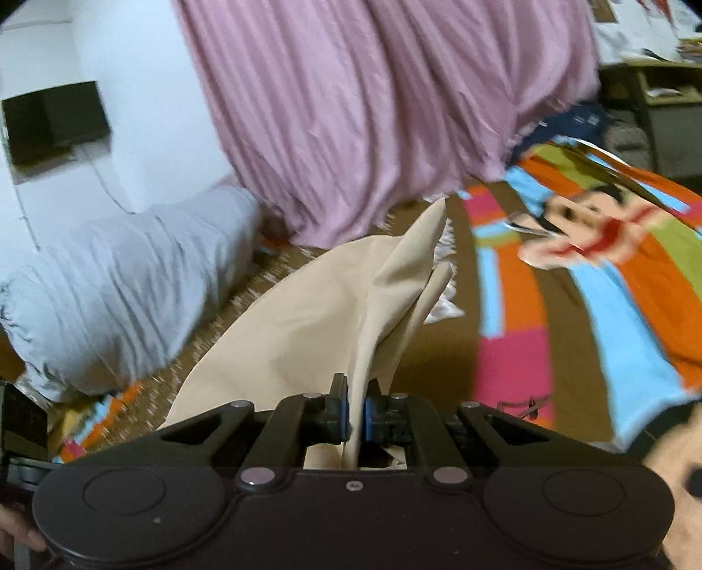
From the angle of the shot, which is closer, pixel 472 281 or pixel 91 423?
pixel 472 281

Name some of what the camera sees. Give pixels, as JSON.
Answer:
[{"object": "creased beige cloth garment", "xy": [306, 324]}]

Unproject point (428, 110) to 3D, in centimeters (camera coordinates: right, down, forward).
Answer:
(26.1, -68.6, 100.9)

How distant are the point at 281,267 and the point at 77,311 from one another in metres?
0.65

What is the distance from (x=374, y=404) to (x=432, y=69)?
1239 millimetres

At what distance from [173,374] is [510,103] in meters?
1.40

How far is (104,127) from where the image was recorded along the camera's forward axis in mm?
1316

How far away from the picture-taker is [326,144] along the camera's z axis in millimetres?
996

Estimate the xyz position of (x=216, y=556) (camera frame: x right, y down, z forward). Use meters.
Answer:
(-0.020, 0.037, 0.034)

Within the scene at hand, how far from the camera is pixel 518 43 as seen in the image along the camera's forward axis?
813 millimetres

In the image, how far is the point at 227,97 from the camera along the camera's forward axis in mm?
1106

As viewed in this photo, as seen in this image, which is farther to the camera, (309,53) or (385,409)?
(309,53)

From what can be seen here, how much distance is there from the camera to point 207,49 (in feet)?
3.26

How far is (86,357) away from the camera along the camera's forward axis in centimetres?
63.2

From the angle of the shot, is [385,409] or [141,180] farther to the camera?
[141,180]

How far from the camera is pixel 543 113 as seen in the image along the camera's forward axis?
0.96m

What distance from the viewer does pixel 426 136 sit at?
1.07 metres

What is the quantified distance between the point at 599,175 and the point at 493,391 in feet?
1.94
